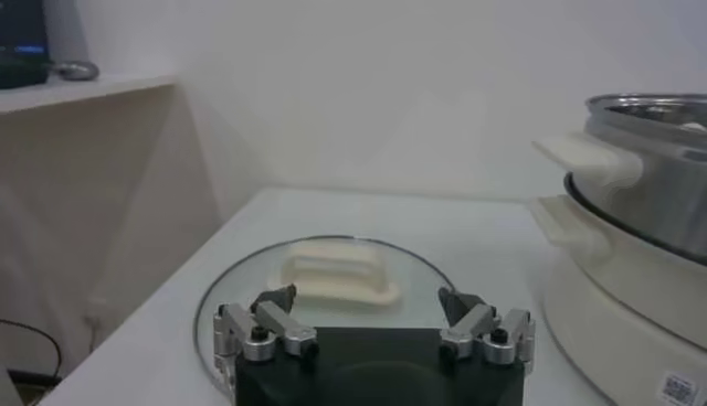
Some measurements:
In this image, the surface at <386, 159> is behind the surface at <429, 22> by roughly 98mm.
